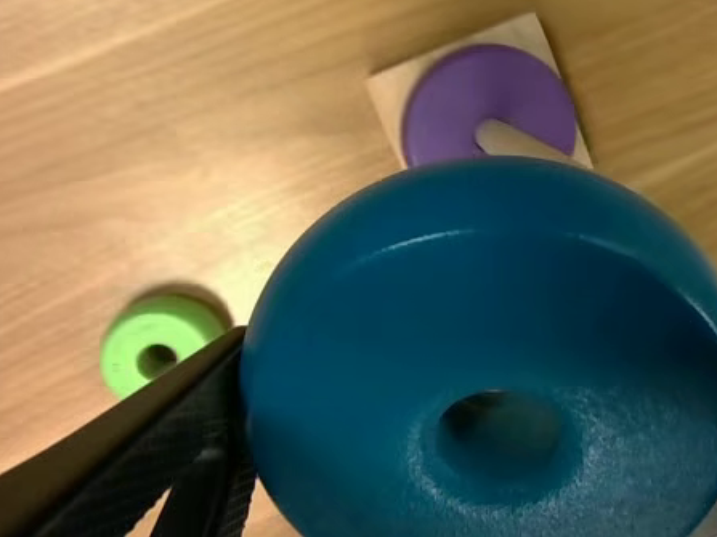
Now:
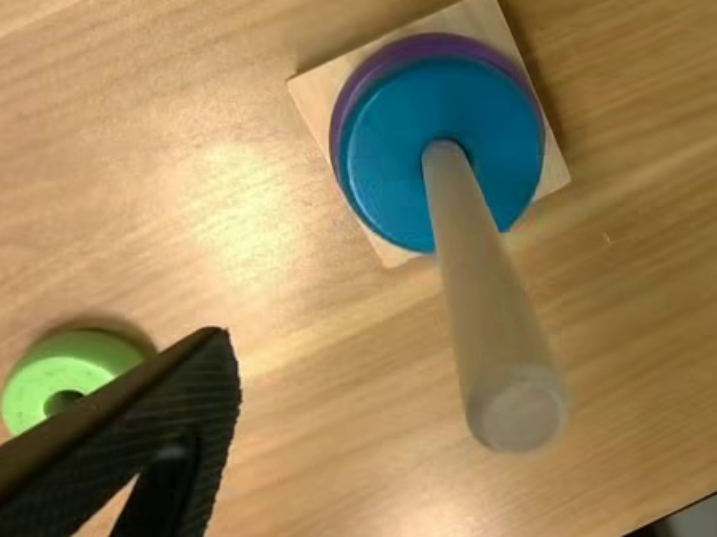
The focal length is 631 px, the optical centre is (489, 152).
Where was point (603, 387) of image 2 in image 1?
hidden
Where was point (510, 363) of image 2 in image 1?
moved
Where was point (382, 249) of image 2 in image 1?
hidden
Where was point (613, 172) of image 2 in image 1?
[628, 172]
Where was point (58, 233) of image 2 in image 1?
[158, 208]
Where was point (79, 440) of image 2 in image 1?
on the gripper
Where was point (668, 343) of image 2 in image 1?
hidden
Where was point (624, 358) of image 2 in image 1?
hidden
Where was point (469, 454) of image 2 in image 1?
hidden
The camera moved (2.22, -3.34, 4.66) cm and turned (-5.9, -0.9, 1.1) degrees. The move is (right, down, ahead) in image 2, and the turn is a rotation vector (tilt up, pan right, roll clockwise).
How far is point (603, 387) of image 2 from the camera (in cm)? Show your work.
Match in image 1: hidden, so can't triangulate
Depth by eye ≈ 30.5 cm
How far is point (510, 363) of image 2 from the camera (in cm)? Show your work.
Match in image 1: it moved, so can't triangulate
Depth by eye ≈ 8.2 cm
